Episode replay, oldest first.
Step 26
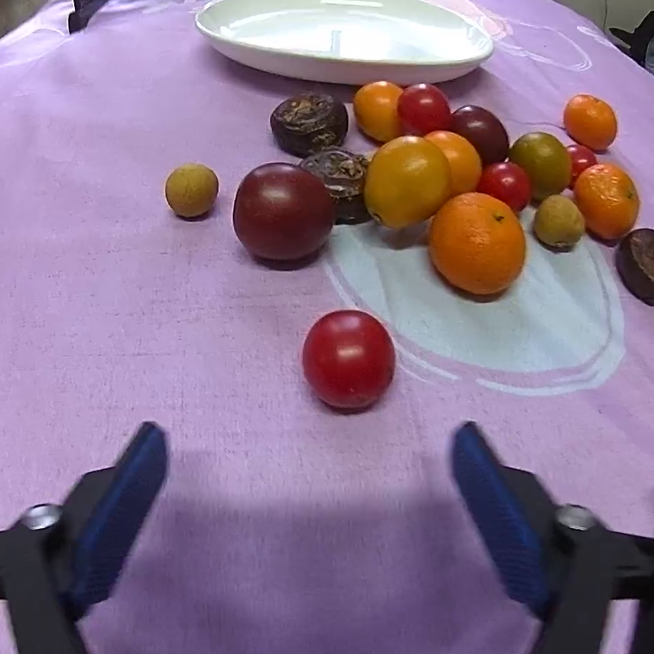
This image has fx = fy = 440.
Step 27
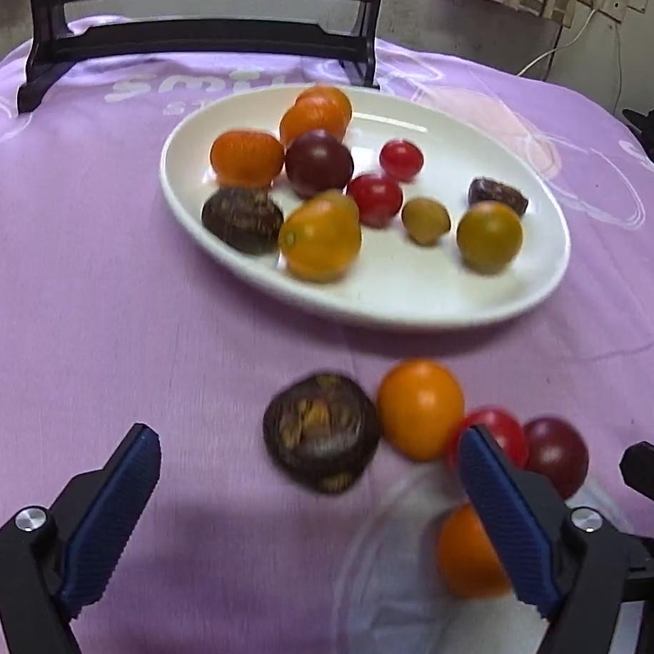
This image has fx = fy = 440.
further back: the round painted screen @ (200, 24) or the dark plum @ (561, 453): The round painted screen
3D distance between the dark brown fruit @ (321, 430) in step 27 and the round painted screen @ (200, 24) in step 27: 42 cm
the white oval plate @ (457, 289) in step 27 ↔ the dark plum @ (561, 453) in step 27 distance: 11 cm
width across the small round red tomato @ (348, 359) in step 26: 3 cm
